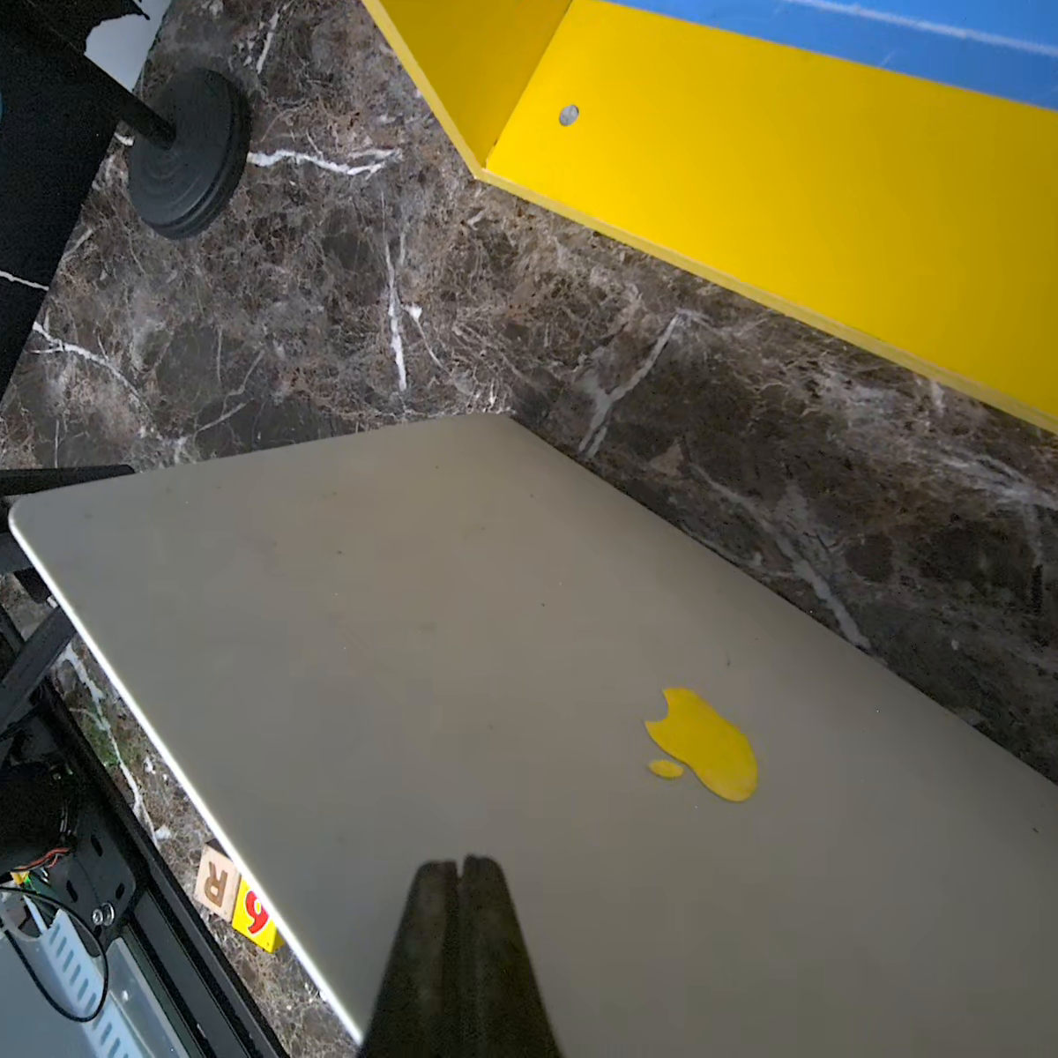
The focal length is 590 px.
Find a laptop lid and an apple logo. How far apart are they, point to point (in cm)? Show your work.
Laptop lid: at (436, 643), depth ≈ 14.1 cm
Apple logo: at (708, 745), depth ≈ 14.4 cm
Gap in the image plane ≈ 7.0 cm
Depth gap = 14.4 - 14.1 = 0.3 cm
Total distance = √(gap in the image plane² + depth gap²) = √(7.0² + 0.3²) = 7.0 cm
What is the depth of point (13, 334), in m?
0.525
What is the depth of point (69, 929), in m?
0.415
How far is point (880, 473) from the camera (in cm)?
23.1
